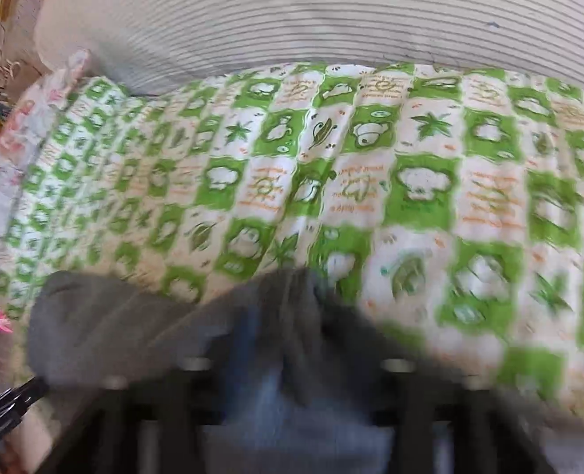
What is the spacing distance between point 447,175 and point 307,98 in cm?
13.9

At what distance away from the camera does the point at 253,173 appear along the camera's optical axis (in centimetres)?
20.5

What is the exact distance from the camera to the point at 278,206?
0.612ft

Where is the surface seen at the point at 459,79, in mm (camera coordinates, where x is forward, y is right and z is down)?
(154, 126, -121)

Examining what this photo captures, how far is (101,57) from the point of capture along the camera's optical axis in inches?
12.95

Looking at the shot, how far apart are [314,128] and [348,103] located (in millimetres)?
34

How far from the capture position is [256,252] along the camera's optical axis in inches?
7.10

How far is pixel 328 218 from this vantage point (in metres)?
0.16

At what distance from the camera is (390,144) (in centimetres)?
15.4

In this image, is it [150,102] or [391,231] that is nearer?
[391,231]

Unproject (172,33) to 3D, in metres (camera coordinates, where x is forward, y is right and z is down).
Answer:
(0.288, -0.175, -0.298)

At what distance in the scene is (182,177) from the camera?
23.1cm

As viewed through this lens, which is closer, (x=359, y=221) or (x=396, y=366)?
(x=396, y=366)

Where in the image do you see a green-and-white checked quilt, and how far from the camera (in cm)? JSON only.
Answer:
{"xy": [409, 180], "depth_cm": 13.8}

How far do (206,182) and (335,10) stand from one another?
0.747ft

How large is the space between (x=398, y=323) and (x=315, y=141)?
0.446 ft

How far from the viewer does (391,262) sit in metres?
0.13
